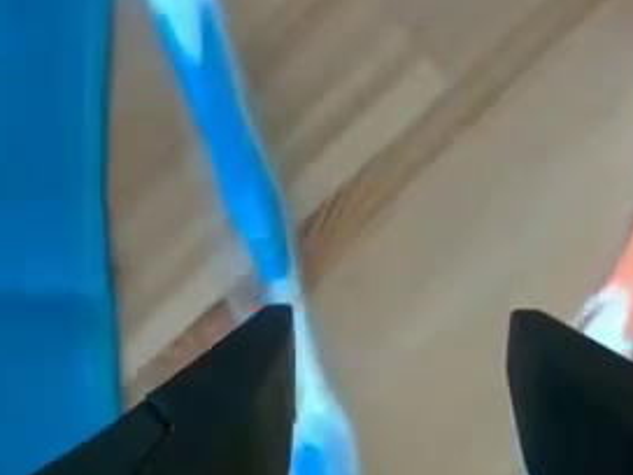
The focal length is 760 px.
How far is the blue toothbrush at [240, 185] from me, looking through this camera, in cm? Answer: 16.6 cm
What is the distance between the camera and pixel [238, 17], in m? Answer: 0.157 m
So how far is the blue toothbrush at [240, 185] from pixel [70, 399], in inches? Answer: 2.4 in
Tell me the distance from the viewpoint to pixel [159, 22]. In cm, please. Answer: 15.3 cm
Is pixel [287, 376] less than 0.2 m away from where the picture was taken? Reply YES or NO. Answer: YES
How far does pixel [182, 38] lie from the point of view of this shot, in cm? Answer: 15.5 cm
